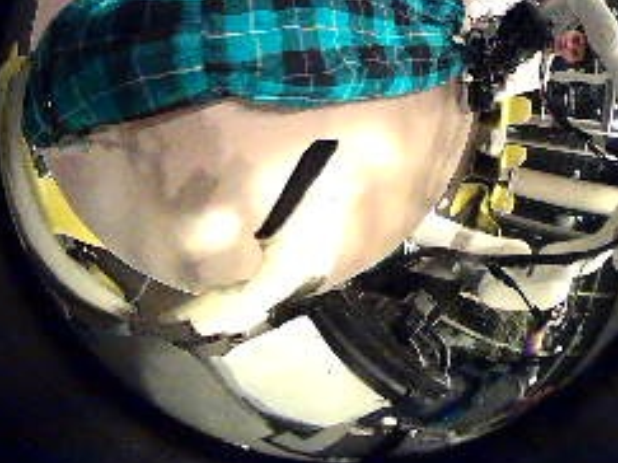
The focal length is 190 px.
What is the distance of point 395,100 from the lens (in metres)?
0.203

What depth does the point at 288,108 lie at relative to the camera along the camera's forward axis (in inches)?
6.12

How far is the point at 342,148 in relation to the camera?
0.682ft

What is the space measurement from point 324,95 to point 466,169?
313.6 centimetres

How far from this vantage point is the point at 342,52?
4.74 inches

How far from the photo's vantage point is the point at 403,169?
284mm

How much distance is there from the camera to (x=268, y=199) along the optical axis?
20.5cm

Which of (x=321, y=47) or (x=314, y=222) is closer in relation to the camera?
(x=321, y=47)

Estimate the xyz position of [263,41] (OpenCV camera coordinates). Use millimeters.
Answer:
(-39, -118, 85)

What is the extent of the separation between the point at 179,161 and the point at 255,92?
0.092 m

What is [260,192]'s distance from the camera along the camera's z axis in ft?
0.643

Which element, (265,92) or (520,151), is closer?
(265,92)

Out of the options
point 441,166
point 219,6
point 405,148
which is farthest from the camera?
point 441,166

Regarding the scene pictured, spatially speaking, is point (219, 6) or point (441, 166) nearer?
point (219, 6)

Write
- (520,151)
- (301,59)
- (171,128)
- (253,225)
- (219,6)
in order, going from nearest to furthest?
(219,6) → (301,59) → (171,128) → (253,225) → (520,151)

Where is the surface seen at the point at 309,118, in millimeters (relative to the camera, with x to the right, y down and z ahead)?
(-3, -108, 169)

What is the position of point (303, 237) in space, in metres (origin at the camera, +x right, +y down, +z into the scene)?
(-0.006, 0.008, 0.258)

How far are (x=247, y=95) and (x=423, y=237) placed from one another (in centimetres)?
52.1

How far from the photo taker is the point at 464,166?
2126mm

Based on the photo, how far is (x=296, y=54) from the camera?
0.101 m

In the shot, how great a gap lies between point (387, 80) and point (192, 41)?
0.198 m

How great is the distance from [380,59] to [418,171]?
230mm

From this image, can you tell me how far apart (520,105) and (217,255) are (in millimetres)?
3488
